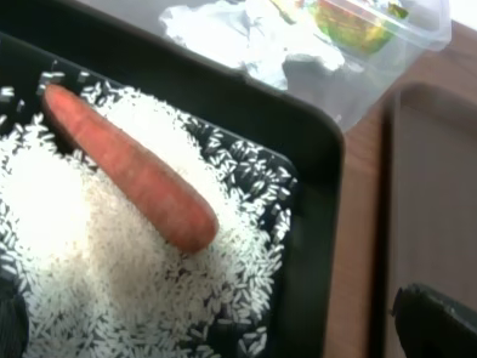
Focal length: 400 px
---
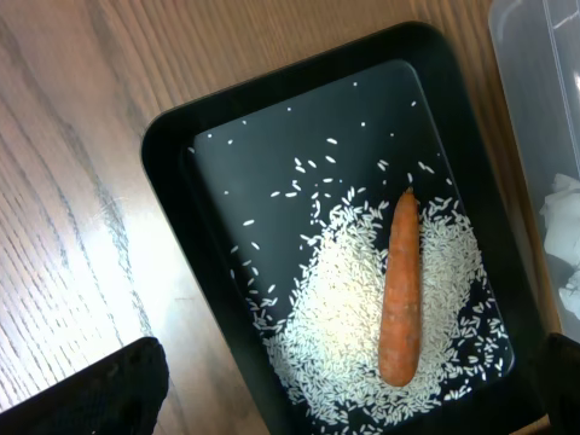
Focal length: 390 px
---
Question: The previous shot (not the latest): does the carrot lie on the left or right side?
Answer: left

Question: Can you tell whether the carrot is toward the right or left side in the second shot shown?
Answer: right

